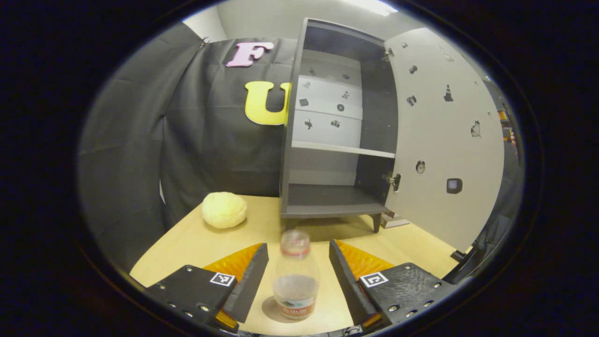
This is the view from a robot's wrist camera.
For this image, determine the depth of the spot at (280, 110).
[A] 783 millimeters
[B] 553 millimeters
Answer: [A]
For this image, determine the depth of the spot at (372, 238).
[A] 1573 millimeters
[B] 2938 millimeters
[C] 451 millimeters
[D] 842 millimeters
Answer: [C]
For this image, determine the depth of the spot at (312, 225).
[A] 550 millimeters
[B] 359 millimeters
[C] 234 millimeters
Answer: [A]
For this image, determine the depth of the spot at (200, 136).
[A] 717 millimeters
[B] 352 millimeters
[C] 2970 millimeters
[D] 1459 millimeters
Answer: [A]
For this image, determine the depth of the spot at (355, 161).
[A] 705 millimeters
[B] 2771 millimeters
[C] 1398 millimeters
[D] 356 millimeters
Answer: [A]
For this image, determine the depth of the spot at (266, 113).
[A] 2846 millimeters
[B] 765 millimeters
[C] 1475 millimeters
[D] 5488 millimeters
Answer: [B]
